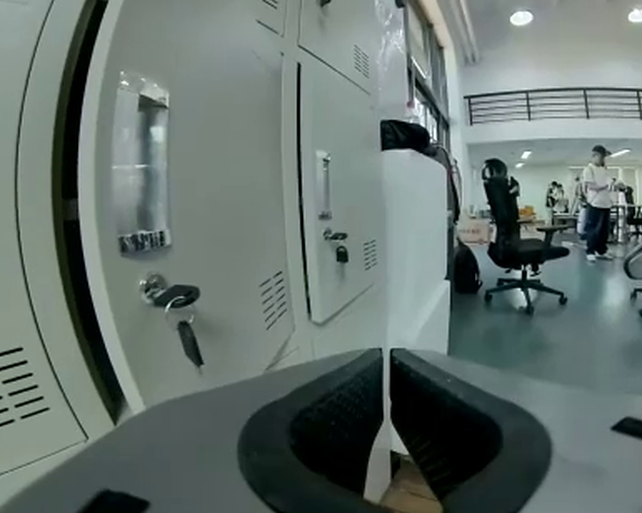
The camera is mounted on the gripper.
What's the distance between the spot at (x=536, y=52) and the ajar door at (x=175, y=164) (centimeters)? 776.5 cm
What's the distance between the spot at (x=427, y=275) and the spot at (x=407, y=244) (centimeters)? 21.9 cm
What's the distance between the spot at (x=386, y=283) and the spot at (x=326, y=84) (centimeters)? 50.5 cm
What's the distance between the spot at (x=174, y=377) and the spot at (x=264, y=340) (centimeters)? 12.8 cm
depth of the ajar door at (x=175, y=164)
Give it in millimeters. 243 mm
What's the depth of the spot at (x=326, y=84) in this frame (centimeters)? 40.1 cm
